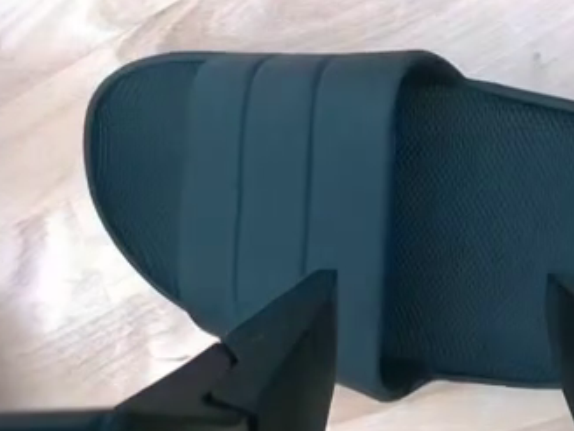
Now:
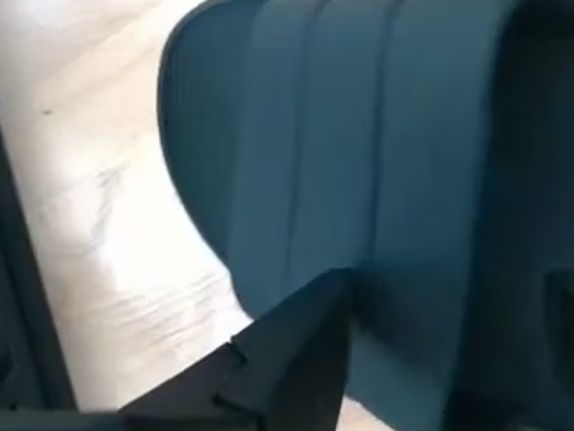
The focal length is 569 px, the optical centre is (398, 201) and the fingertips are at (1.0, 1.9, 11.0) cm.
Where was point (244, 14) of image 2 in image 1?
[181, 75]
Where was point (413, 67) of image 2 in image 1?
[336, 120]
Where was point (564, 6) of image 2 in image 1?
[437, 70]
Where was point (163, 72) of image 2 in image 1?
[90, 127]
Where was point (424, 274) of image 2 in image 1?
[350, 274]
